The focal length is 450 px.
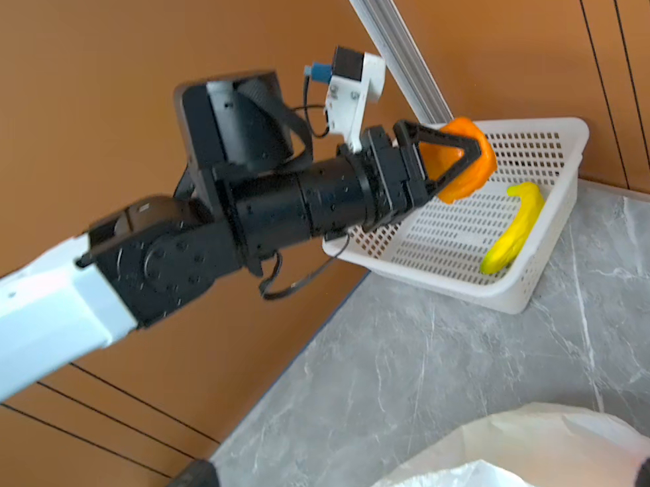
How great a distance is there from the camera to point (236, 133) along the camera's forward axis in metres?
0.307

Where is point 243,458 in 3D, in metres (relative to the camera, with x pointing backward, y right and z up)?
(-0.681, -0.105, -0.282)

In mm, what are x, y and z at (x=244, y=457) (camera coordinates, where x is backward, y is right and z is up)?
(-681, -104, -282)

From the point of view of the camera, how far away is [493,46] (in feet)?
1.834

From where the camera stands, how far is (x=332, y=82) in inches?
15.13

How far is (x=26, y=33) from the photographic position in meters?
0.554

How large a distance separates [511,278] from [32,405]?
61.5cm

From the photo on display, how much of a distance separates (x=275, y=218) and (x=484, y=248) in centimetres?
38.3

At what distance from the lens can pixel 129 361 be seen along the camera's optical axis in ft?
2.286

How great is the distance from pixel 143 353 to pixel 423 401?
0.401 metres

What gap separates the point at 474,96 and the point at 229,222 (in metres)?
0.508

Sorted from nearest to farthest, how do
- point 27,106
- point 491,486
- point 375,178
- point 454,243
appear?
1. point 491,486
2. point 375,178
3. point 27,106
4. point 454,243

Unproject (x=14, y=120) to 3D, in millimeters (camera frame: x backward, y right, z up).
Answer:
(-572, -327, 128)

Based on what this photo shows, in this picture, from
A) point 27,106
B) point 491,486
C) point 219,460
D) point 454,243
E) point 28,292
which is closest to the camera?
point 491,486

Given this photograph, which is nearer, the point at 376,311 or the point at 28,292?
the point at 28,292

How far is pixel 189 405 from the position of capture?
0.752 metres

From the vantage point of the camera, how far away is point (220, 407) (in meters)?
0.770

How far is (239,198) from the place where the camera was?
32.9 centimetres

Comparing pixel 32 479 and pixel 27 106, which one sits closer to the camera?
pixel 27 106

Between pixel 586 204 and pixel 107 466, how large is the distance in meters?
0.757

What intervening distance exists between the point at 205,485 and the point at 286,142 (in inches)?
9.89

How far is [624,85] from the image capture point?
17.07 inches

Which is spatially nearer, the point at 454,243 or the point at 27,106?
the point at 27,106
